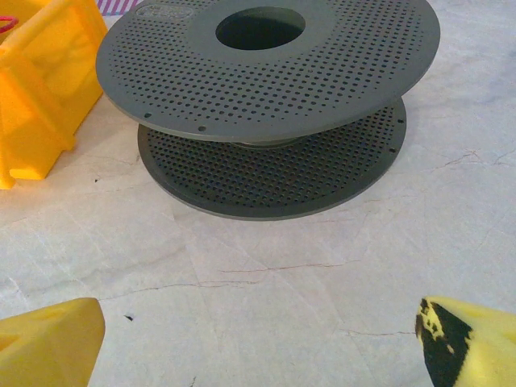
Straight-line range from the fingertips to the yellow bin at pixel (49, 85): 217 mm.
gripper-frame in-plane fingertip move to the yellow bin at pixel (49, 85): Left: 142 mm, up: 45 mm.
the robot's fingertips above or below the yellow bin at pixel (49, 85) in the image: Below.
